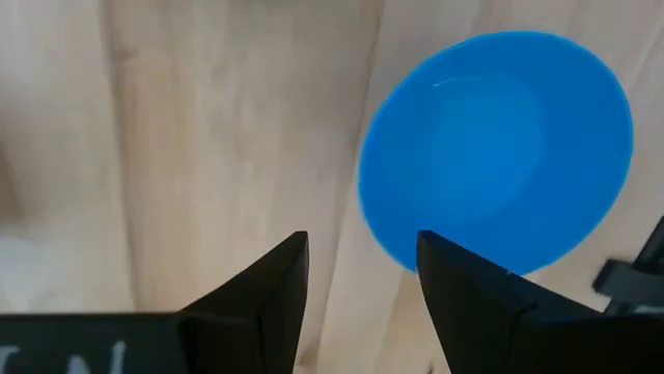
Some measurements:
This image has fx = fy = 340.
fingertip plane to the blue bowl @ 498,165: 92 mm
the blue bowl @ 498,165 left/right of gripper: right
